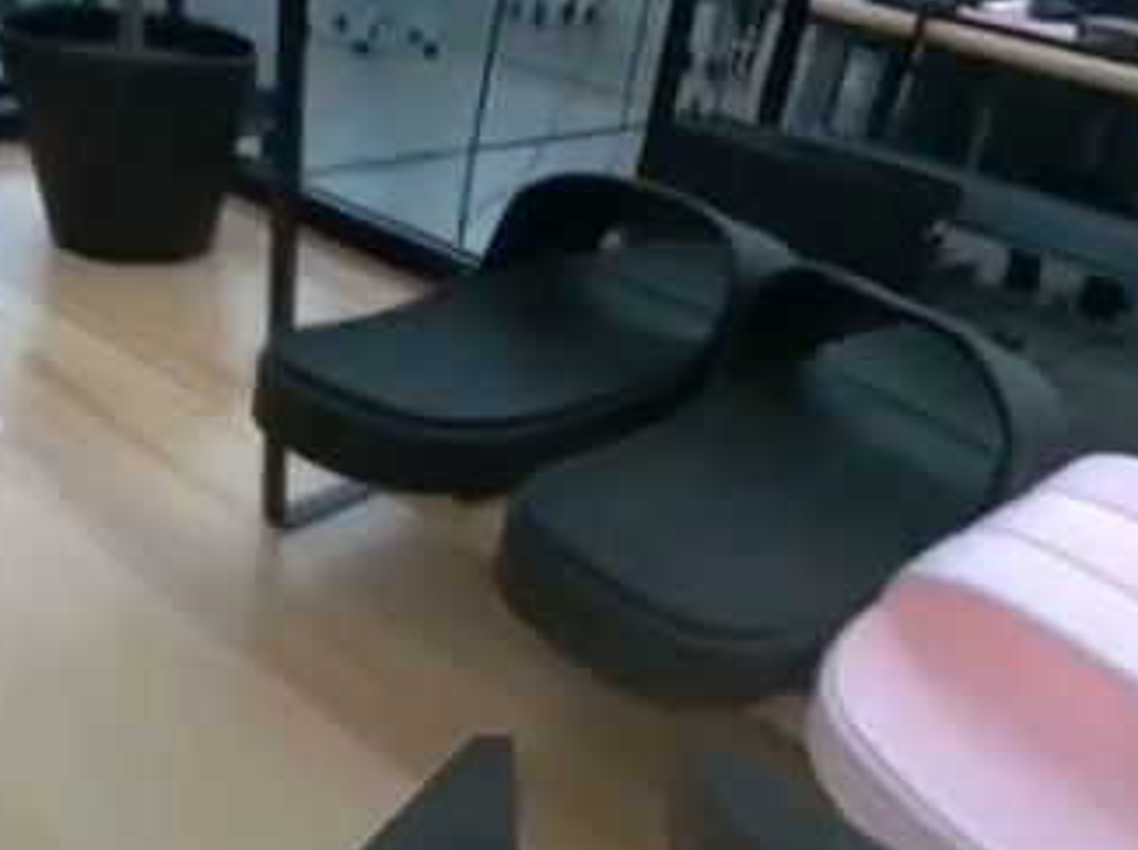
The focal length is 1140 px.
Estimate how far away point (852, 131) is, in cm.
292.2
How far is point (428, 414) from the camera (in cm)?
30.0
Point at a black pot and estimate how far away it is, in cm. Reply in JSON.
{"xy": [131, 117], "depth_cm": 50.0}
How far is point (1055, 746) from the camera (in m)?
0.224
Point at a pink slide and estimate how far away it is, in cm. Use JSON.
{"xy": [1132, 680], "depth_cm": 22.1}
